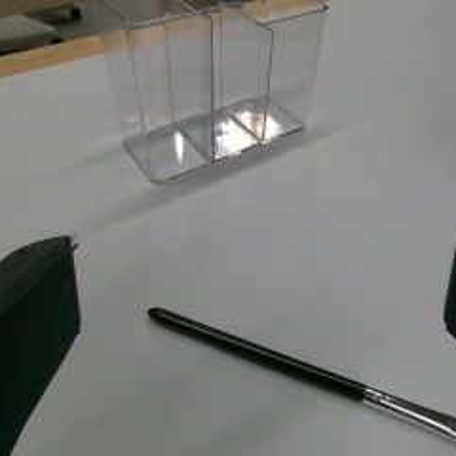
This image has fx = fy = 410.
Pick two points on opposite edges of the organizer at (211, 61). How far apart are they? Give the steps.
True size ≈ 13.1 cm
Edge pixels: (114, 91), (310, 91)
Apparent size = 310 − 114 = 196 px
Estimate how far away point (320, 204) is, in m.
0.255
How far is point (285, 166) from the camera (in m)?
0.279
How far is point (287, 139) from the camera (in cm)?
30.0
